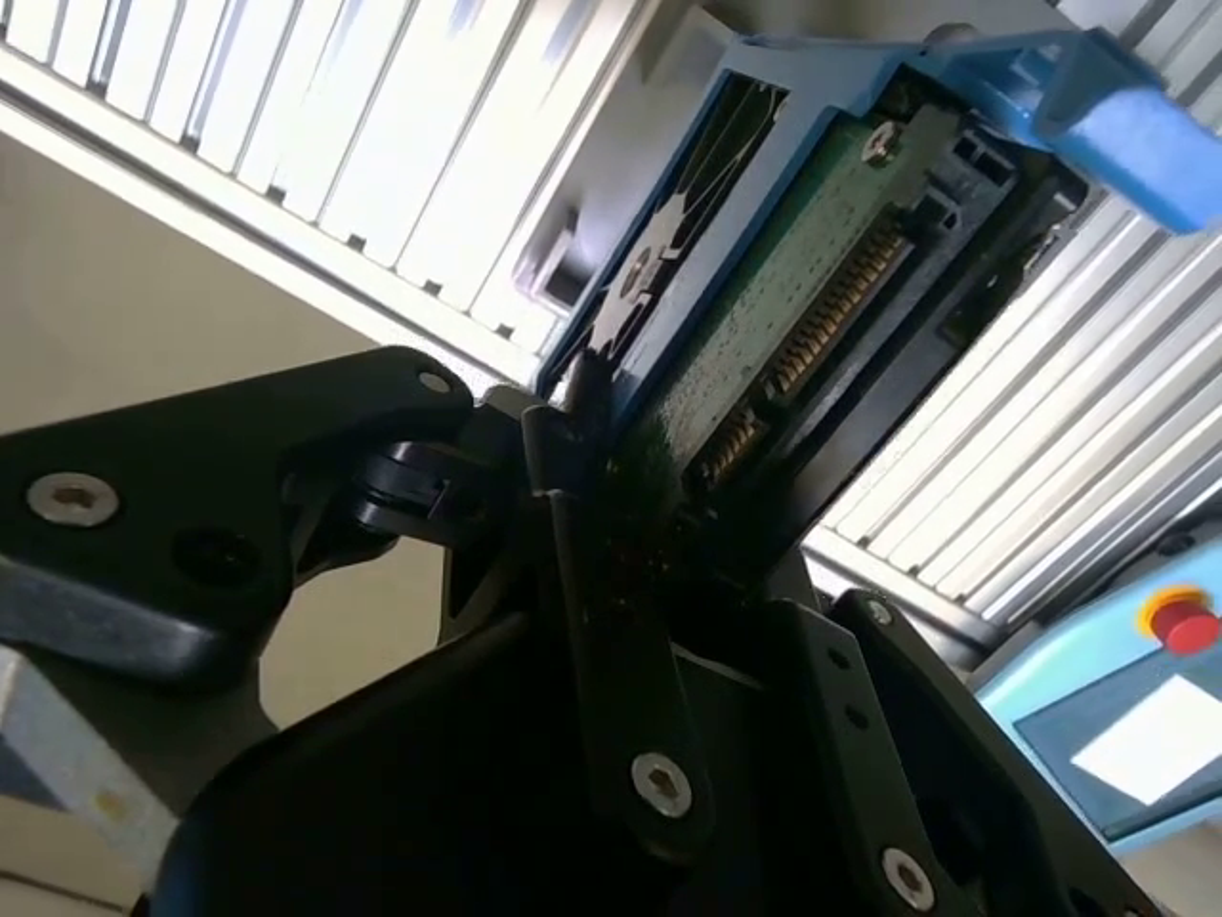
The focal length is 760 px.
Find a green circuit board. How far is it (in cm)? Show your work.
Position in the image: (837, 195)
Endpoints: (632, 502), (873, 162)
Size in pixels = sqrt((873 - 632)**2 + (502 - 162)**2) = 417 px
Physical size ~ 5.9 cm
Distance = focal length * physical size / size in pixels = 760 * 5.9 / 417 = 10.8 cm
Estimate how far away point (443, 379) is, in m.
0.115
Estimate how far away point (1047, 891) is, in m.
0.079
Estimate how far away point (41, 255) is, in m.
0.362
